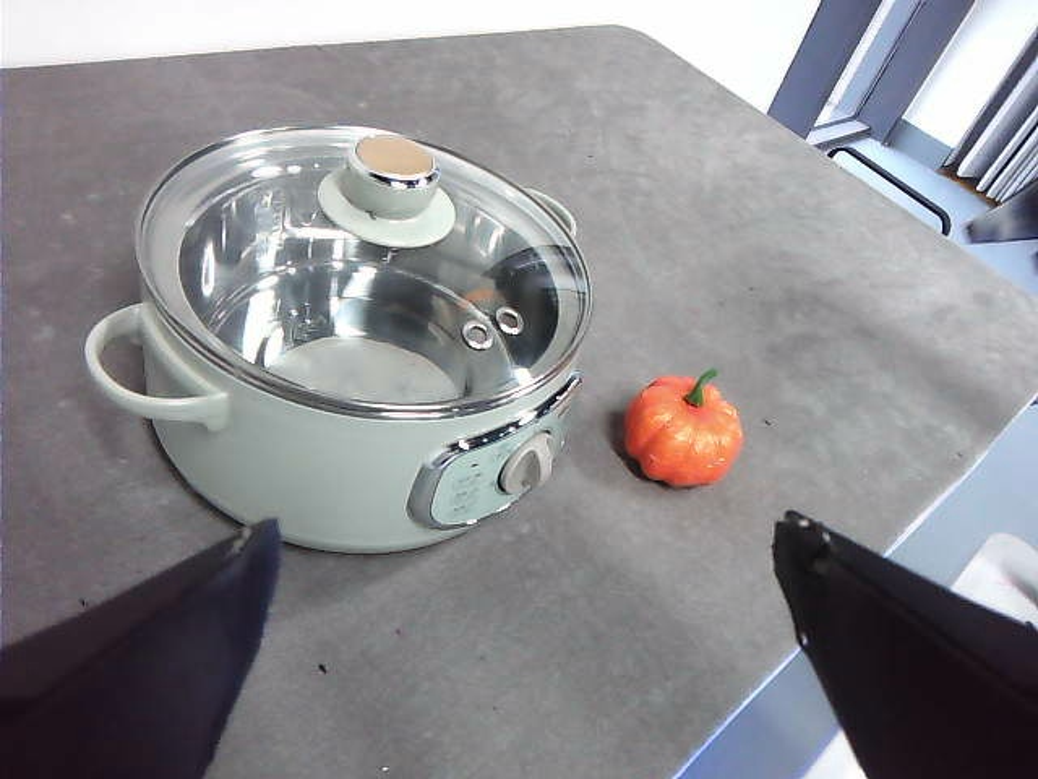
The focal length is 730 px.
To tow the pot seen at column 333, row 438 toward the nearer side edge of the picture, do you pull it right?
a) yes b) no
b
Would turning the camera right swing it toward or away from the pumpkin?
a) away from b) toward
b
